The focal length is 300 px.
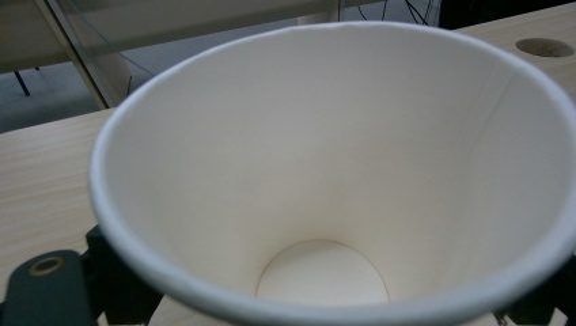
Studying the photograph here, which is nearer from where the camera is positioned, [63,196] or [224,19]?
[63,196]

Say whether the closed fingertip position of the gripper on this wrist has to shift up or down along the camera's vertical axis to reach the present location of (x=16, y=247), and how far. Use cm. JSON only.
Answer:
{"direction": "down", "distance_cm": 4.2}

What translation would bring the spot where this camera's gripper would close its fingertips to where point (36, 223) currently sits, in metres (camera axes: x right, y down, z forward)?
(-0.169, 0.031, 0.071)

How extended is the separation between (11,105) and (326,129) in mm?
2101

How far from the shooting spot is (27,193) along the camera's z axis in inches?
8.08

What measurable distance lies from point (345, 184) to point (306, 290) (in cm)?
5.5

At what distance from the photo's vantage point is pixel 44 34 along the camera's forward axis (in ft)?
3.672

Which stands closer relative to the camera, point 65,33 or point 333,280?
point 333,280

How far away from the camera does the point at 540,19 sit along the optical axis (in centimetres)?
36.1

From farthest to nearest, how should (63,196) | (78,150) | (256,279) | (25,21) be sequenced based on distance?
(25,21) > (78,150) > (63,196) > (256,279)

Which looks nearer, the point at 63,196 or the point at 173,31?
the point at 63,196

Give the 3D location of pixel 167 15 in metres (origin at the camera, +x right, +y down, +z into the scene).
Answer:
(-0.500, -0.614, 1.218)

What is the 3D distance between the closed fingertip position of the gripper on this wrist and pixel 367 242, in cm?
6.3

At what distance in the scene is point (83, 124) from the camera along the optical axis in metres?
0.268

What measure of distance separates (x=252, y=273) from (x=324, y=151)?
2.75 inches

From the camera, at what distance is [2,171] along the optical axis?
225mm

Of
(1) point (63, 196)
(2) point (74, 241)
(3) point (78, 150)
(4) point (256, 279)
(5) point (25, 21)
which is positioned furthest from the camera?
(5) point (25, 21)

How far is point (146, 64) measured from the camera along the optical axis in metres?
1.680

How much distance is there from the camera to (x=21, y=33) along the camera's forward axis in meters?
1.102

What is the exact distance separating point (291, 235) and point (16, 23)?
1465mm

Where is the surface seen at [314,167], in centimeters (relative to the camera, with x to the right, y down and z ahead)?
(1.3, 0.2, 14.1)

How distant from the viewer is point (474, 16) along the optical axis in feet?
4.006

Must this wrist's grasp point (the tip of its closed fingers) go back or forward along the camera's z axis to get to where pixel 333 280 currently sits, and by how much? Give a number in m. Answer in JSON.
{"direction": "forward", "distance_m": 0.036}

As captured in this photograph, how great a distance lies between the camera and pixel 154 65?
1.673 meters

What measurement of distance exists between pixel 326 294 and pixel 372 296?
2.2cm

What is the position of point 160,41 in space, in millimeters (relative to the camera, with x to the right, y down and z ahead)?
(-550, -528, 1269)

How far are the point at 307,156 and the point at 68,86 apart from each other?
6.740ft
